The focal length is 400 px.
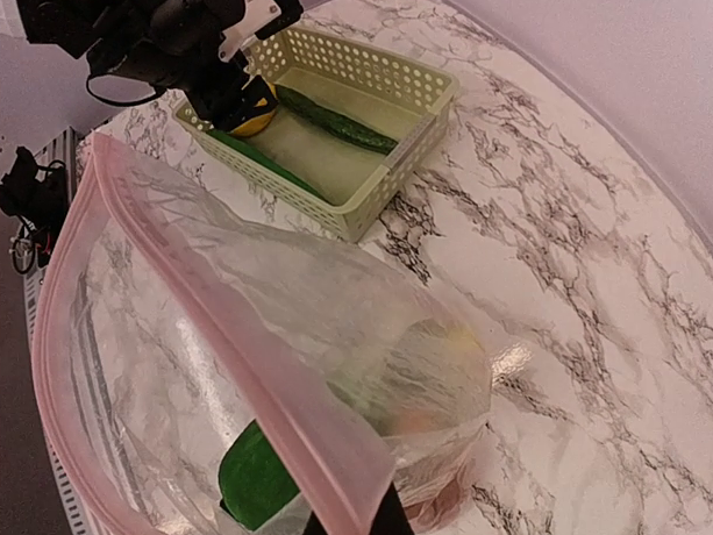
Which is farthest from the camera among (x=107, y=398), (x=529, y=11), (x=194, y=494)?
(x=529, y=11)

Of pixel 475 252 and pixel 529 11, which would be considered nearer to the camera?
pixel 475 252

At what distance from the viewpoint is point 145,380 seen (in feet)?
1.288

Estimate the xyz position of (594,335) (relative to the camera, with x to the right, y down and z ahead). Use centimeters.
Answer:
(23.6, 6.8, 34.6)

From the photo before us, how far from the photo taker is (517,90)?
47.8 cm

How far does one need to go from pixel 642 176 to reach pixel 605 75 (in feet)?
0.459

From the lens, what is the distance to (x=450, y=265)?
39.9cm

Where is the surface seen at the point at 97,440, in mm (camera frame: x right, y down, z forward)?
(-300, 203, 370)

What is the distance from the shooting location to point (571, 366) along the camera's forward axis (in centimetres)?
34.0

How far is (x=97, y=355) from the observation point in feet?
1.357

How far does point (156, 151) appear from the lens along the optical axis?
21.26 inches

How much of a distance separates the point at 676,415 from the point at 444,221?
32.7 cm

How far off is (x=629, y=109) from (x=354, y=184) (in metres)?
0.372

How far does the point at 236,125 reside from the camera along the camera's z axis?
376mm

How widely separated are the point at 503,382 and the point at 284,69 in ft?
1.675

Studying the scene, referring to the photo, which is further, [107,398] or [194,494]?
[107,398]

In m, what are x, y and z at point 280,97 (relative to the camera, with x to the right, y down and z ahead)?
(-0.101, -0.230, 0.502)

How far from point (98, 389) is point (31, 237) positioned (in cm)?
31.6

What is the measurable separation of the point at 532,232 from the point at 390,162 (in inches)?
6.75

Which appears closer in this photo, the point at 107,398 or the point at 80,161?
the point at 107,398

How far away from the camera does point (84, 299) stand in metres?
0.445

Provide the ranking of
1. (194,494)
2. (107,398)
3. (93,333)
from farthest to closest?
1. (93,333)
2. (107,398)
3. (194,494)

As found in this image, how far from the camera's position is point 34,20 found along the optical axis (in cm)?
19.1
